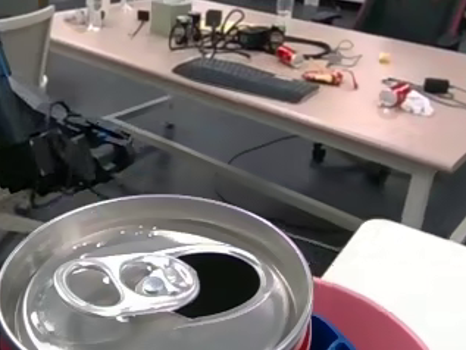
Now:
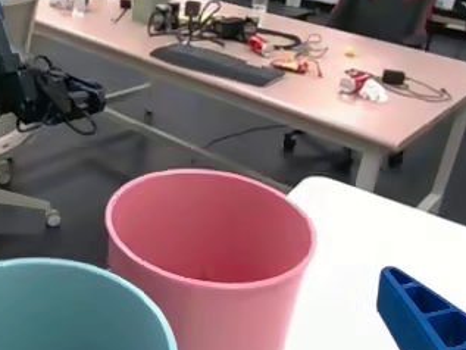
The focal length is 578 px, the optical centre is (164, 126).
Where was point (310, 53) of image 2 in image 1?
[343, 62]
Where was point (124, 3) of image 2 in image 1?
[141, 15]
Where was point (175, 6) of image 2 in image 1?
[196, 17]
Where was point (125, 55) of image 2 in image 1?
[146, 72]
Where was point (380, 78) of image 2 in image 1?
[421, 88]
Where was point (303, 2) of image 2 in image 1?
[322, 0]
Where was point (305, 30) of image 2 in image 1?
[333, 35]
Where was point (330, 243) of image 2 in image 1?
[403, 308]
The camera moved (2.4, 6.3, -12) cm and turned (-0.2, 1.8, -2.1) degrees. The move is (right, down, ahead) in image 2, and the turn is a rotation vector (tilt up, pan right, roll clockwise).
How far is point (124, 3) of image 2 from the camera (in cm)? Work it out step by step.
In image 1: (141, 15)
Lens distortion: small
Without the rotation = (141, 15) rotated by (0.2, -1.8, 2.1) degrees = (127, 12)
Shift in y = 12 - 3 = 9 px, too small to triangulate
Depth ≈ 267.4 cm
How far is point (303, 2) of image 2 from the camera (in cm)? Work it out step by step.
In image 1: (322, 0)
Lens distortion: small
Without the rotation = (322, 0) rotated by (0.2, -1.8, 2.1) degrees = (307, 4)
Shift in x = 307 - 303 = 4 px, too small to triangulate
Depth ≈ 707.4 cm
